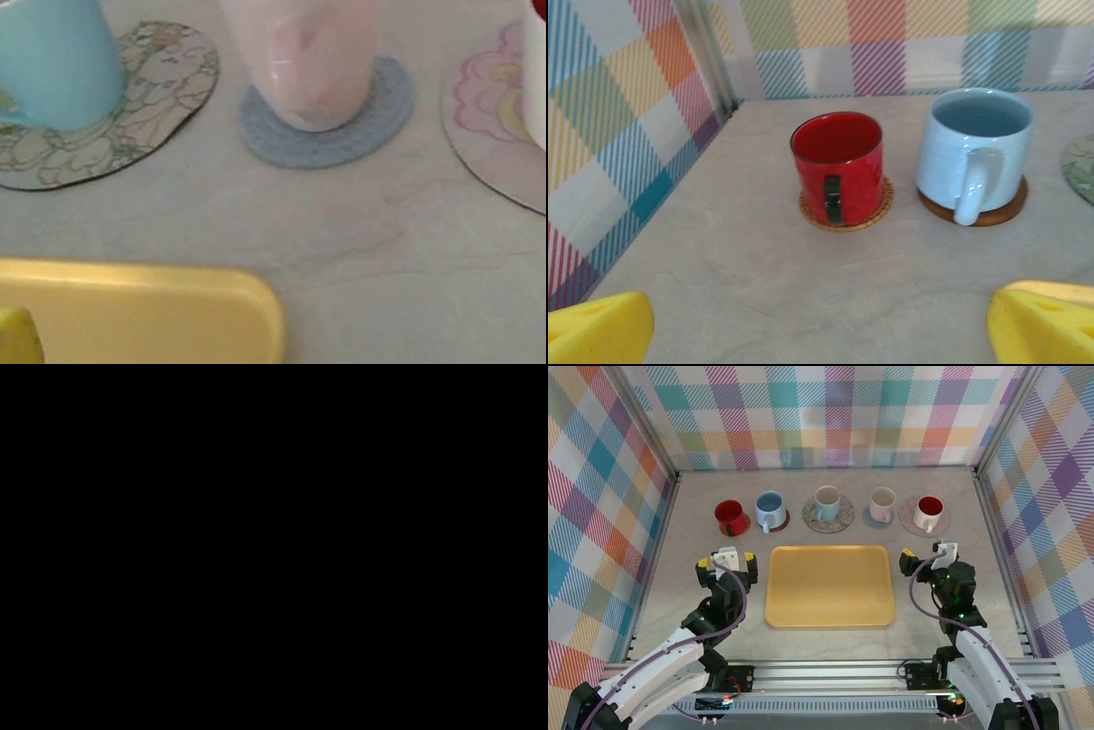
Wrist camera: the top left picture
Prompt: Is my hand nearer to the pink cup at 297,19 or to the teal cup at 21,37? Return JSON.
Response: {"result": "pink cup"}

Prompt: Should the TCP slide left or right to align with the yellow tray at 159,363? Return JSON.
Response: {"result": "left"}

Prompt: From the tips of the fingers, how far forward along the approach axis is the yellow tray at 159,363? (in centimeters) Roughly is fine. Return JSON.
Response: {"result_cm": 12}

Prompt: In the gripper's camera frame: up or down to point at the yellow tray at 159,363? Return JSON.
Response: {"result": "down"}

